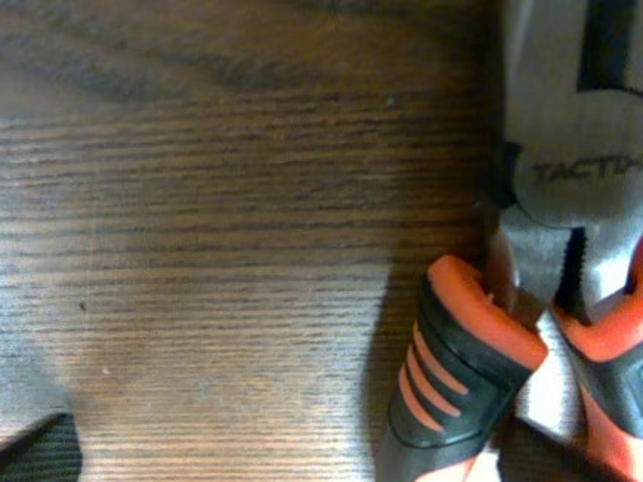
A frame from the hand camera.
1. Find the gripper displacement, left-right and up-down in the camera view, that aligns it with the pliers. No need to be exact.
1 inch right and 3 inches up to line up with the pliers.
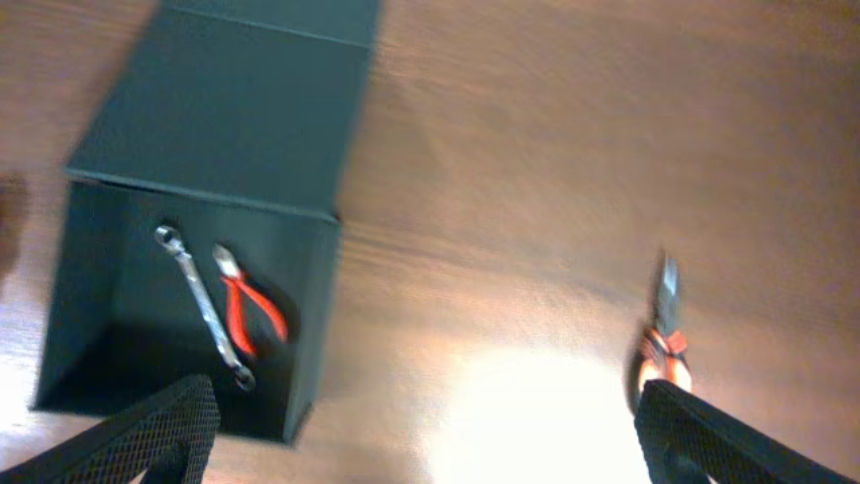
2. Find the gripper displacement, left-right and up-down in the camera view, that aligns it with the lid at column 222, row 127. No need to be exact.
7 inches left and 0 inches up to line up with the lid at column 222, row 127.
